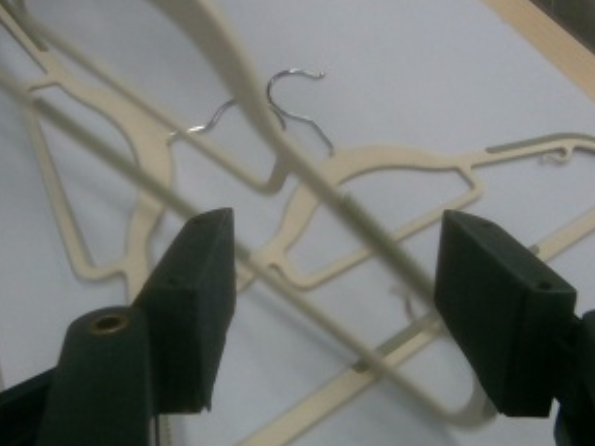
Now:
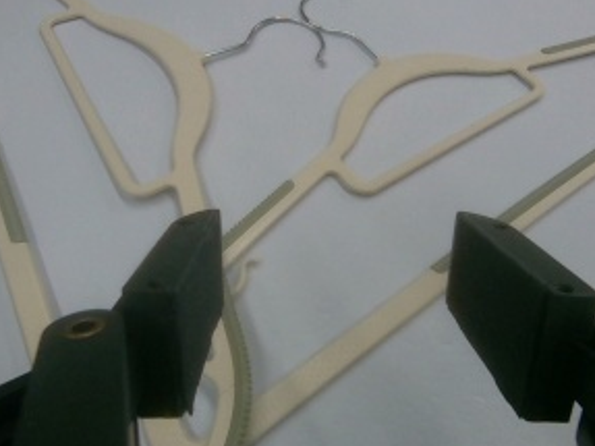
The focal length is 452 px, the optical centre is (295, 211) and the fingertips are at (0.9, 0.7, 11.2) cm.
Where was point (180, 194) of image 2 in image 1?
[129, 280]
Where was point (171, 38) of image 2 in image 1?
[140, 113]
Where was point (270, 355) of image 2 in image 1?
out of view
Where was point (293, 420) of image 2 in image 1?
out of view
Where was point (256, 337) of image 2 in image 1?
[183, 432]
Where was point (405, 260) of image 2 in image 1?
[329, 357]
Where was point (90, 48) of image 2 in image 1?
[62, 118]
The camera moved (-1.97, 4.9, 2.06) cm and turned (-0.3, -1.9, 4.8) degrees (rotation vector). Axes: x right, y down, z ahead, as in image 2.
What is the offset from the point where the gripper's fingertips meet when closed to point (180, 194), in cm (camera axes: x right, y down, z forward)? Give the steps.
Same point in image 1: (129, 280)
Lens distortion: small
Without the rotation = (129, 280) rotated by (0.3, 1.9, -4.8) degrees = (152, 290)
Parallax in y = 290 − 194 = 96 px
Pixels from centre = 290 − 211 = 79 px
Depth = (focal length × move down − pixels from centre × move ahead) ÷ parallax = (452 × 4.9 − 79 × 2.06) ÷ 96 = (2214.8 − 162.74) ÷ 96 = 2052.06 ÷ 96 = 21.4 cm
Right of the camera = (x − centre x) × depth ÷ focal length = (180 − 295) × 21.4 ÷ 452 = -5.4 cm
Down from the camera = (y − centre y) × depth ÷ focal length = (194 − 211) × 21.4 ÷ 452 = -0.8 cm
Offset = (right, down, depth) − fingertips = (-5.4, -0.8, 21.4) − (0.9, 0.7, 11.2) = (-6.3, -1.5, 10.2) cm
Between the fingers? no
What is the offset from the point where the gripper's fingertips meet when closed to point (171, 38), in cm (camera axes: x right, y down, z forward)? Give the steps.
Same point in image 1: (140, 113)
Lens distortion: small
Without the rotation = (140, 113) rotated by (0.3, 1.9, -4.8) degrees = (149, 124)
Parallax in y = 124 − 38 = 86 px
Pixels from centre = 124 − 211 = -87 px
Depth = (focal length × move down − pixels from centre × move ahead) ÷ parallax = (452 × 4.9 − (-87) × 2.06) ÷ 86 = (2214.8 − (-179.22)) ÷ 86 = 2394.02 ÷ 86 = 27.8 cm
Right of the camera = (x − centre x) × depth ÷ focal length = (171 − 295) × 27.8 ÷ 452 = -7.6 cm
Down from the camera = (y − centre y) × depth ÷ focal length = (38 − 211) × 27.8 ÷ 452 = -10.6 cm
Offset = (right, down, depth) − fingertips = (-7.6, -10.6, 27.8) − (0.9, 0.7, 11.2) = (-8.5, -11.3, 16.6) cm
Between the fingers? no
